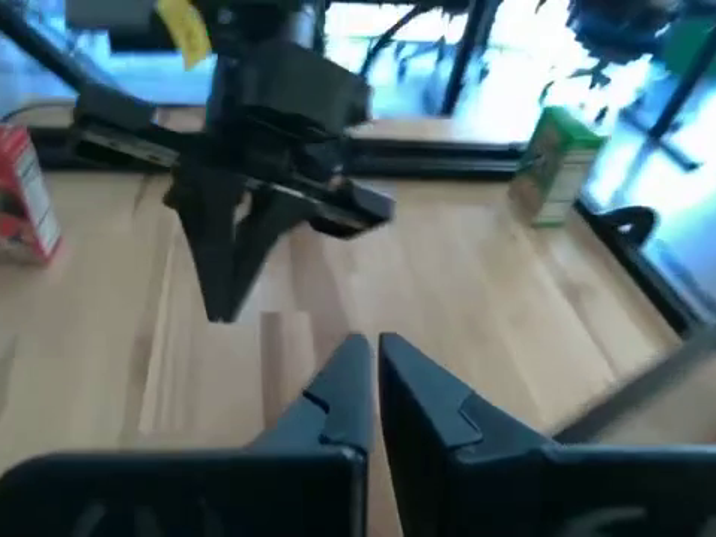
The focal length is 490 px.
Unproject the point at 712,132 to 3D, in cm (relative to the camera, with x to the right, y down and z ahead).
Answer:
(235.7, -91.1, 333.5)

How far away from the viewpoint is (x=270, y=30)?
0.263 meters

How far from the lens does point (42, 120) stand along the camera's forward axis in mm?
596

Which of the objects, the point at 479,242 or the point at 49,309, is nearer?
the point at 49,309

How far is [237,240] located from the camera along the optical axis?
267 millimetres

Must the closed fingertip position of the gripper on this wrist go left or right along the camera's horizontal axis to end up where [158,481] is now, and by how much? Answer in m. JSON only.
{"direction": "left", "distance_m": 0.019}

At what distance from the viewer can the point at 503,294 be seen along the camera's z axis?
503 millimetres

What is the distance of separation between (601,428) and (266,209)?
0.605 feet

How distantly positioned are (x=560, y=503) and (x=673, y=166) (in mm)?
3445

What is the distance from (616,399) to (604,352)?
30.6cm

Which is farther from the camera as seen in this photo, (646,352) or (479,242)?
(479,242)

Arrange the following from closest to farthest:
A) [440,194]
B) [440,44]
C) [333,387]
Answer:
[333,387] → [440,194] → [440,44]

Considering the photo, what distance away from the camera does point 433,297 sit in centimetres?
48.3

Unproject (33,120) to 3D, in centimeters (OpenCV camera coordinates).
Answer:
(-41.5, -19.0, 59.3)

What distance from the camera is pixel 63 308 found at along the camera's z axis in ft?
1.314

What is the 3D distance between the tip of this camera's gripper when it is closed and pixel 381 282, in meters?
0.378

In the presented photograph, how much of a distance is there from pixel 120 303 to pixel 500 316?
1.157 feet

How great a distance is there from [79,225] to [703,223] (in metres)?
2.819

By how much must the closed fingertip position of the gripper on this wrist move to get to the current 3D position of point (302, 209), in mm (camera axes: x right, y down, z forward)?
(-36, -51, 160)

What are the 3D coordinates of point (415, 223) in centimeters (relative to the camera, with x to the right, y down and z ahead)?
(6.6, -5.3, 56.9)

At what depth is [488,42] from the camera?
3218 mm

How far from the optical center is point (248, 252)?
258 mm

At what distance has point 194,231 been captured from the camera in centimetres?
26.4

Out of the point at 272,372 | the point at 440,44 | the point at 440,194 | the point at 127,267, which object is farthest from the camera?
the point at 440,44

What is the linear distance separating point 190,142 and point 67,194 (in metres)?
0.350

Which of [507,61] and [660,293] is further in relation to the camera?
[507,61]

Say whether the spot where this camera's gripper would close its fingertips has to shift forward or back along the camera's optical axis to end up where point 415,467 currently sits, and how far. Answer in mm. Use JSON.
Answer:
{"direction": "back", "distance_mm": 36}
